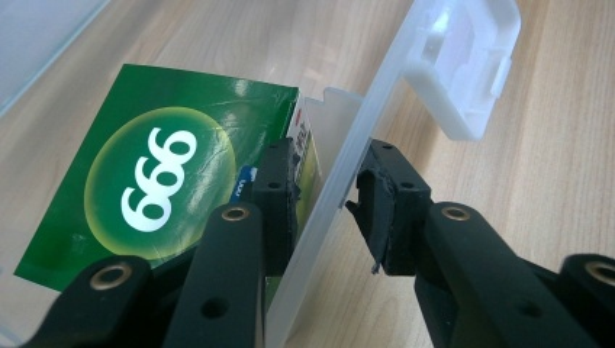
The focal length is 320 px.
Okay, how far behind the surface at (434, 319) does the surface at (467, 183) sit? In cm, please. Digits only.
10.6
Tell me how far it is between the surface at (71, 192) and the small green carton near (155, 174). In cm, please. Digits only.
3.1
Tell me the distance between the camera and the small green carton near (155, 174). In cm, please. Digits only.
10.9
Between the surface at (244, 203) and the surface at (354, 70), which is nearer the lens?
surface at (244, 203)
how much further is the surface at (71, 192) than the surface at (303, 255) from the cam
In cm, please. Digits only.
2.7
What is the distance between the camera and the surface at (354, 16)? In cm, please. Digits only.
22.6
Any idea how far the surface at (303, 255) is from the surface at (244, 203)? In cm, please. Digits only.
2.1
